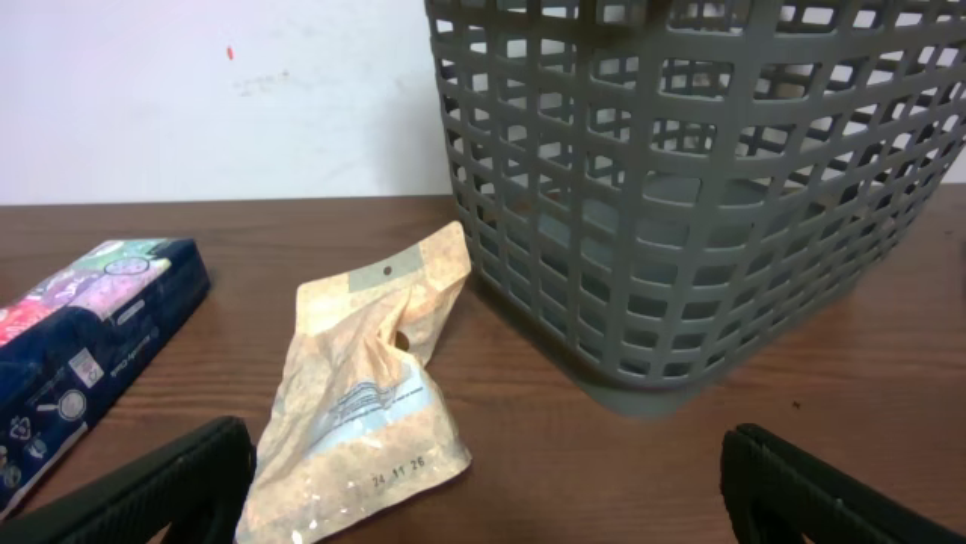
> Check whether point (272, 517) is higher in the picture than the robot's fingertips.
No.
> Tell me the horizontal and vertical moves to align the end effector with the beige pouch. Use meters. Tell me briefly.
Shift 0.062 meters left and 0.112 meters down.
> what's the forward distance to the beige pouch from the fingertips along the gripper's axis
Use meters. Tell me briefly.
Approx. 0.110 meters.
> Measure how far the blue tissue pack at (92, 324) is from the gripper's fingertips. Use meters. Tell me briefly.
Approximately 0.326 meters.
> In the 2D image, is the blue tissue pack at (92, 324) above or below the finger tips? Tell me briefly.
The blue tissue pack at (92, 324) appears above the finger tips in the 2D image.
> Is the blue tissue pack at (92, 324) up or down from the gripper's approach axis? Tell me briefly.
Shift down.
